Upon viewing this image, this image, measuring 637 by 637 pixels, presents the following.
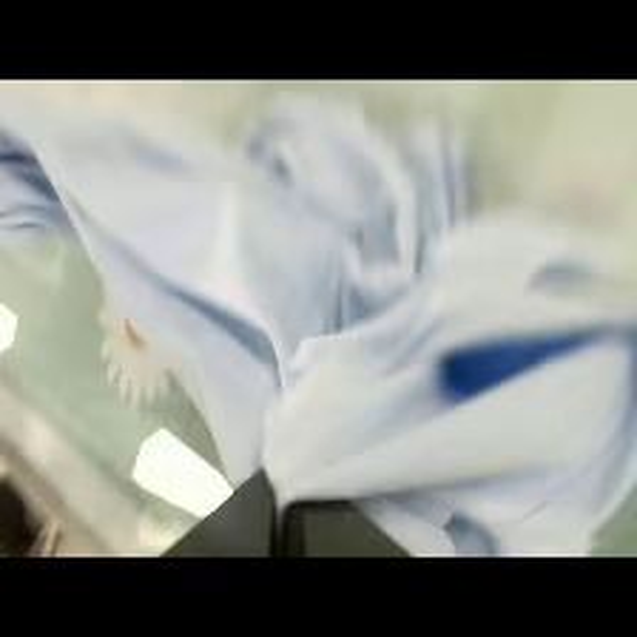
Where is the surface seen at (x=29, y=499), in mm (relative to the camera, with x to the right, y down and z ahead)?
(-255, 150, 676)

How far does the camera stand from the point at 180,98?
499 mm

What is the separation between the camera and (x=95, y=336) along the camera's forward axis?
0.589 metres

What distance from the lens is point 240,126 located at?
0.454 m

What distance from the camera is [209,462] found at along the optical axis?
1.607ft

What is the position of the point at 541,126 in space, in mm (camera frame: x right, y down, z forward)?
(129, -111, 319)

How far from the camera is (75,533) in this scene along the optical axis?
2.036ft

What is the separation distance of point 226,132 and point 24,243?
1.001ft

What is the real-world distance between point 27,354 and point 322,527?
59.1cm

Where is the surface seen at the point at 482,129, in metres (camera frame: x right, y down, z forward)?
(0.108, -0.118, 0.342)

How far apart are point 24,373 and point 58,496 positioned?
133 millimetres

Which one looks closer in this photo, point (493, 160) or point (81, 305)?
point (493, 160)

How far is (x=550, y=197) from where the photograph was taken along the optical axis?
320 mm

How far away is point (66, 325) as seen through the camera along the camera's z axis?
619mm

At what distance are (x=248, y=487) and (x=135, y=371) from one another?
0.395 m

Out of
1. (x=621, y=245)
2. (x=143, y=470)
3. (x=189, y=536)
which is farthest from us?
(x=143, y=470)

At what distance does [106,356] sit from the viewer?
1.896 ft

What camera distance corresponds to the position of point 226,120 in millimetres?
464

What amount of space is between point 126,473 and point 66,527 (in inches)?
4.72

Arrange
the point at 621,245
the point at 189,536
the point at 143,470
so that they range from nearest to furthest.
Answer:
the point at 189,536
the point at 621,245
the point at 143,470

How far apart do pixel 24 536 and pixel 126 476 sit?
0.204m

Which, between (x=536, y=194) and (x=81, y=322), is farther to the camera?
(x=81, y=322)

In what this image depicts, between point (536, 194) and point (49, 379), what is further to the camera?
point (49, 379)
